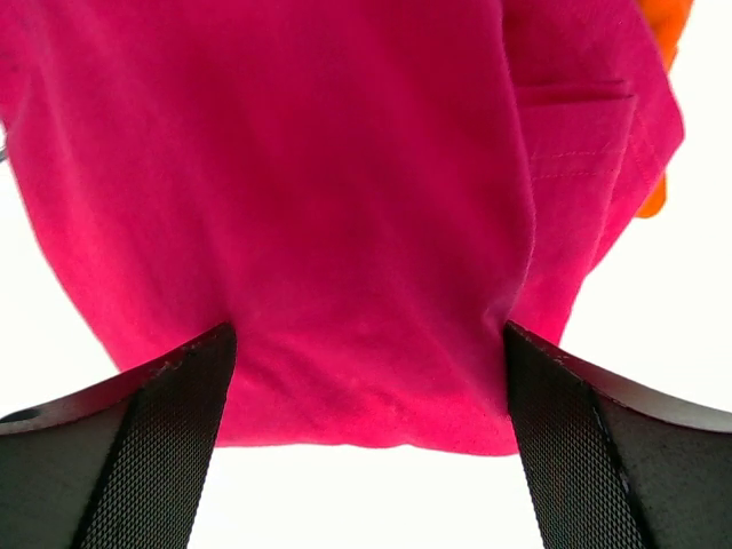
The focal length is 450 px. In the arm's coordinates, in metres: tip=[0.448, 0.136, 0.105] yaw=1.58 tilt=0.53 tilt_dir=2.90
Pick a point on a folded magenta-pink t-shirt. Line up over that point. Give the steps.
Folded magenta-pink t-shirt: at (343, 206)
Going straight down, the gripper lands at: (364, 331)
Gap right in the picture: about -0.007 m
Gap up in the picture: about 0.043 m
Picture right, in the arm's axes = (cos(yaw), sin(yaw)) = (cos(1.58), sin(1.58)) = (-0.009, 1.000)
Picture up, in the arm's axes = (-sin(yaw), cos(yaw)) = (-1.000, -0.009)
Move = gap right * picture right + gap up * picture up = -0.007 * (-0.009, 1.000) + 0.043 * (-1.000, -0.009) = (-0.043, -0.007) m
Target = tip + move = (0.448, 0.136) + (-0.043, -0.007) = (0.405, 0.129) m
Length of the move = sqrt((-0.043)^2 + (-0.007)^2) = 0.044 m
Lined up to begin with (within 0.02 m)? 0.044 >= 0.02, so no
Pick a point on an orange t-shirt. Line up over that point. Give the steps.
Orange t-shirt: at (669, 23)
Going straight down, the gripper lands at: (364, 331)
Gap right in the picture: about 0.111 m
Gap up in the picture: about 0.096 m
Picture right, in the arm's axes = (cos(yaw), sin(yaw)) = (cos(1.58), sin(1.58)) = (-0.009, 1.000)
Picture up, in the arm's axes = (-sin(yaw), cos(yaw)) = (-1.000, -0.009)
Move = gap right * picture right + gap up * picture up = 0.111 * (-0.009, 1.000) + 0.096 * (-1.000, -0.009) = (-0.097, 0.110) m
Target = tip + move = (0.448, 0.136) + (-0.097, 0.110) = (0.351, 0.246) m
Length of the move = sqrt((-0.097)^2 + 0.110^2) = 0.147 m
Lined up to begin with (within 0.02 m)? 0.147 >= 0.02, so no
